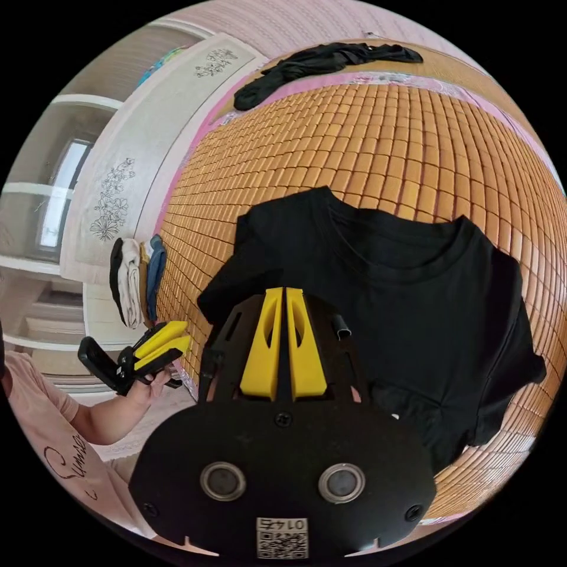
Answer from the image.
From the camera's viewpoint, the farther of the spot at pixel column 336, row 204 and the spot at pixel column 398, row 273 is the spot at pixel column 336, row 204.
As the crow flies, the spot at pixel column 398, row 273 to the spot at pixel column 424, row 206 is 10 cm.
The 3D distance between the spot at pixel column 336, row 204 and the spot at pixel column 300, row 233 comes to 7 cm.
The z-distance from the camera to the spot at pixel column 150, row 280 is 60 cm.
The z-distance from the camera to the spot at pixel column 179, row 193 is 65 cm.
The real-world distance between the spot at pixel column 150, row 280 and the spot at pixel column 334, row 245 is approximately 76 cm.
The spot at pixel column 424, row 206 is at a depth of 15 cm.
